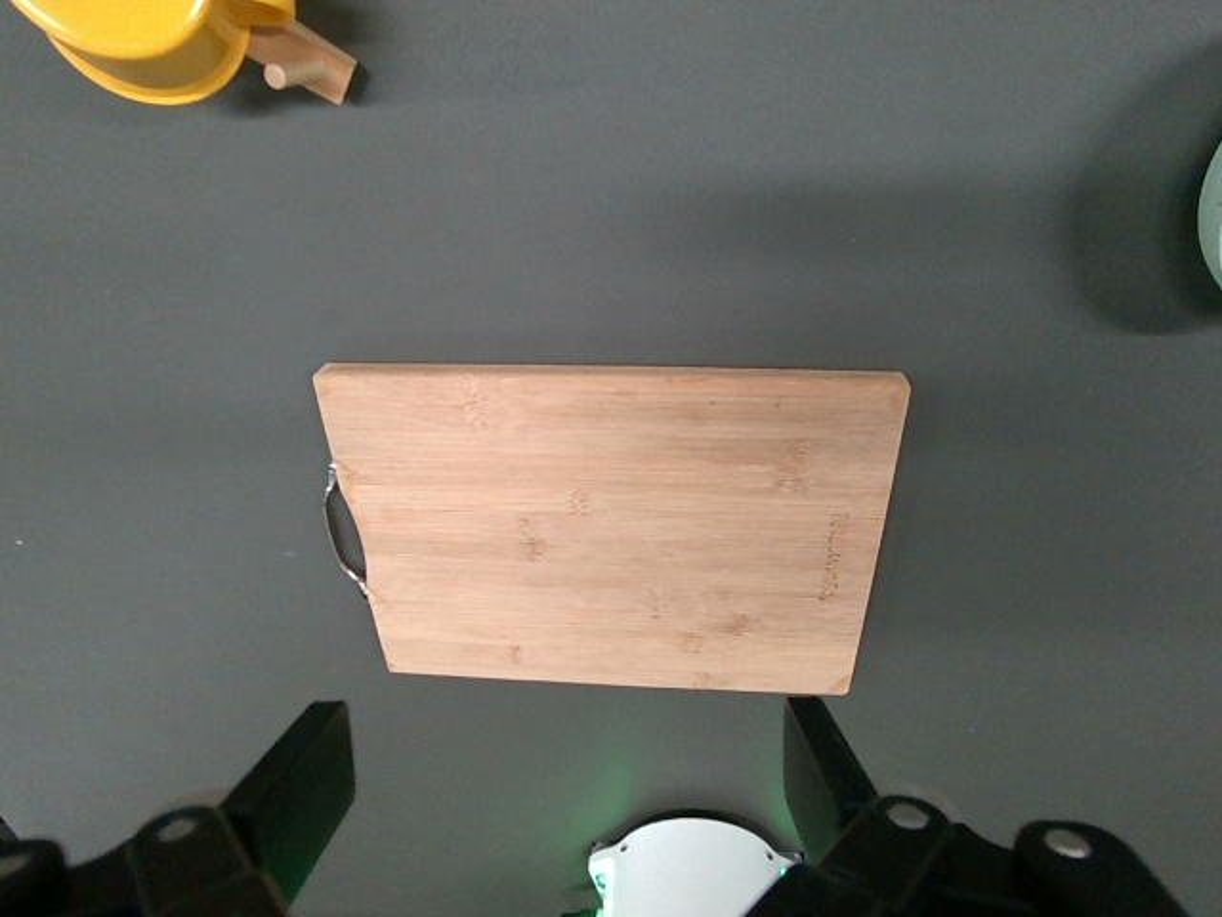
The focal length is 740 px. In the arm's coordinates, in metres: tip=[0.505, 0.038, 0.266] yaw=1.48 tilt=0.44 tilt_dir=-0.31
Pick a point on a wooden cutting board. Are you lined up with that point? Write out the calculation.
Wooden cutting board: pixel (569, 524)
Spot straight below the gripper: (644, 332)
Gap right in the picture: about -0.045 m
Gap up in the picture: about -0.119 m
Picture right, in the arm's axes = (cos(yaw), sin(yaw)) = (cos(1.48), sin(1.48)) = (0.091, 0.996)
Picture up, in the arm's axes = (-sin(yaw), cos(yaw)) = (-0.996, 0.091)
Move = gap right * picture right + gap up * picture up = -0.045 * (0.091, 0.996) + (-0.119) * (-0.996, 0.091) = (0.114, -0.056) m
Goal = tip + move = (0.505, 0.038) + (0.114, -0.056) = (0.619, -0.018) m
Distance to move = sqrt(0.114^2 + (-0.056)^2) = 0.127 m
Lined up (within 0.02 m)? 0.127 >= 0.02, so no
